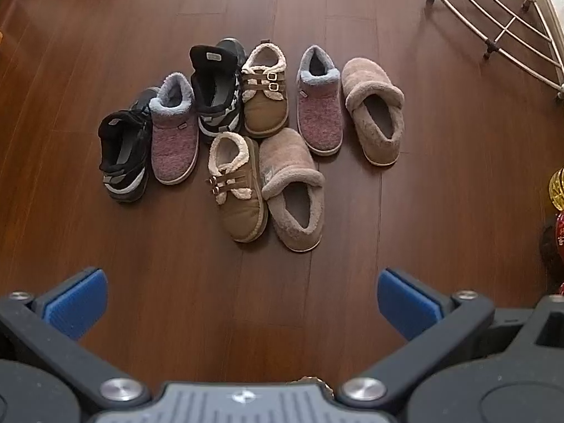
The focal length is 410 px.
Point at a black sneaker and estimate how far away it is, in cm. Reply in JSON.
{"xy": [218, 64], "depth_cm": 91.7}
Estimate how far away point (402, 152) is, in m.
0.920
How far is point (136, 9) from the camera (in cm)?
120.4
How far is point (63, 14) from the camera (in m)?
1.252
